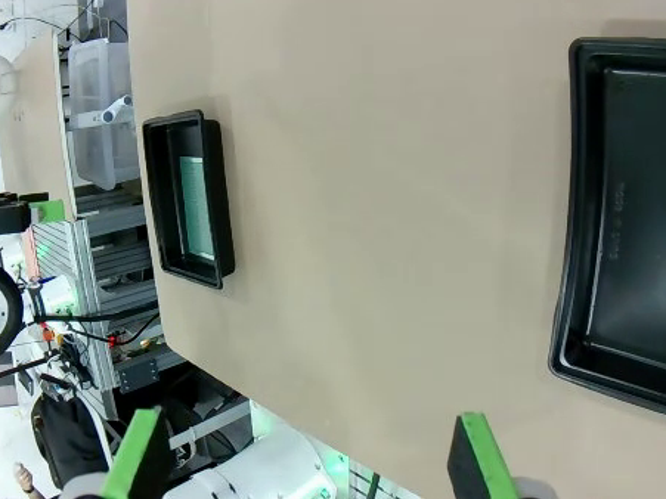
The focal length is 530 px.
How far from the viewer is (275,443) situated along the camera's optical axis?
30.68 inches

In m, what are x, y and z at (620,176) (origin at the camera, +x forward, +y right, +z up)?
(0.267, 0.163, 0.043)

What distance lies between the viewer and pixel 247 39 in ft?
1.549

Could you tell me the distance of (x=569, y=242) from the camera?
267 millimetres

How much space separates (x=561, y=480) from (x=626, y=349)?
0.117 m

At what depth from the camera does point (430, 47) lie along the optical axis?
0.339m

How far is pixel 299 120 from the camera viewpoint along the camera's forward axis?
44.7 centimetres

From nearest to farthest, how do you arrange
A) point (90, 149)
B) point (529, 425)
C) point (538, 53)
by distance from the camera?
point (538, 53) → point (529, 425) → point (90, 149)

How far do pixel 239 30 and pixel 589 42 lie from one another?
345mm

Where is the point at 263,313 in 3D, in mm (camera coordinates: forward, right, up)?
(552, -73, -68)

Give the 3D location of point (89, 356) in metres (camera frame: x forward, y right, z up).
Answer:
(1.632, -0.826, -0.359)

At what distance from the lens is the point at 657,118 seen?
0.244 metres

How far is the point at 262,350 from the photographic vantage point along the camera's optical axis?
571mm

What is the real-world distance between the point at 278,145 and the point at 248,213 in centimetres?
8.9

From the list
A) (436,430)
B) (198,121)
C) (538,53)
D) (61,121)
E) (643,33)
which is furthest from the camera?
(61,121)

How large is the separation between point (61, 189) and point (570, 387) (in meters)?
1.536

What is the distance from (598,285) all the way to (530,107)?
115mm

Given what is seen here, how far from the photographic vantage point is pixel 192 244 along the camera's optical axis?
2.048 feet

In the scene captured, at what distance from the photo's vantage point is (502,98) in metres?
0.312

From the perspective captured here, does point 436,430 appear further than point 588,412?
Yes

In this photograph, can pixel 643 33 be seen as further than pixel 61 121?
No

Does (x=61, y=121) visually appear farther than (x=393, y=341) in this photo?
Yes

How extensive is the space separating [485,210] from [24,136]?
1878 mm
